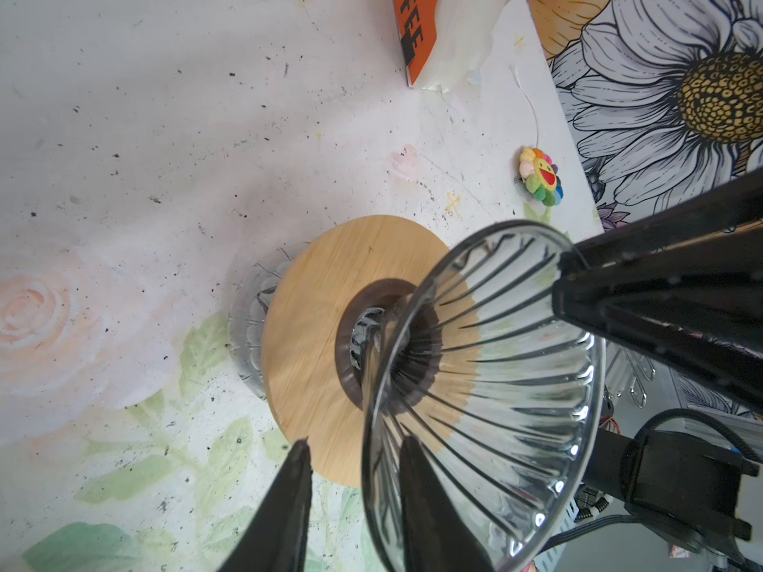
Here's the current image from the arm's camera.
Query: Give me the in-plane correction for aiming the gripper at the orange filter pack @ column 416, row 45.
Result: right: 0.057 meters; up: 0.130 meters
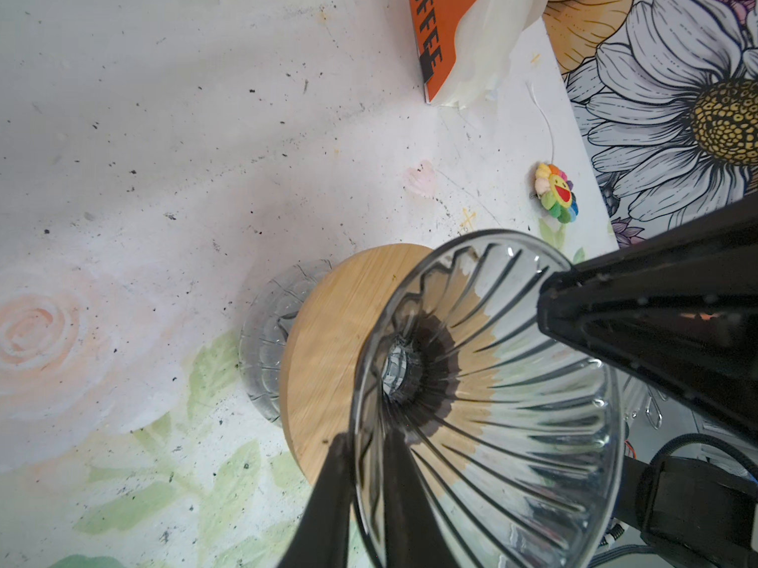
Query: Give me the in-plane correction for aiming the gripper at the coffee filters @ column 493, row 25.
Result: right: 0.099 meters; up: 0.123 meters
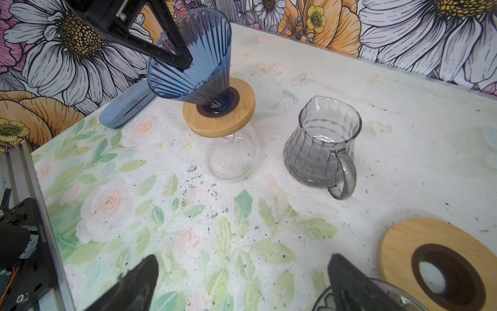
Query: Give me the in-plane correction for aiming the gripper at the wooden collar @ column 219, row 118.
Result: left: 0.028 meters; up: 0.037 meters
